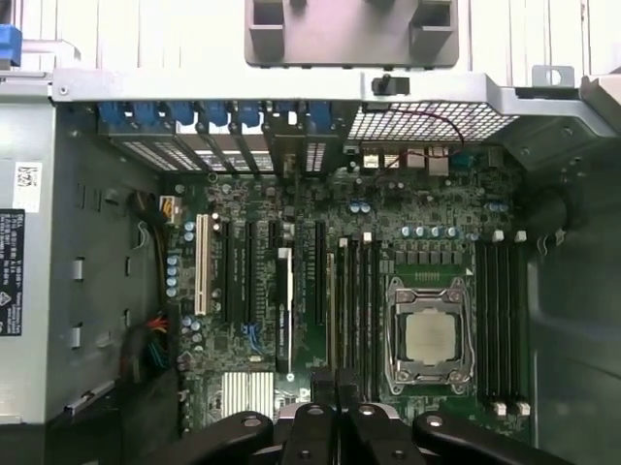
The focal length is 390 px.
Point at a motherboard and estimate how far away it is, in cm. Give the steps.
Position in the image: (378, 271)
Edges: (170, 303), (523, 294)
Apparent span = √((523 − 170)² + (303 − 294)²) = 353 px
Physical span ≈ 31.4 cm
Distance from the camera = focal length × physical span / apparent span = 390 × 31.4 / 353 = 34.7 cm
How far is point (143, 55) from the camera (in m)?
0.37
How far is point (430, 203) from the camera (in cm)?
34.7
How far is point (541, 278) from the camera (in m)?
0.33
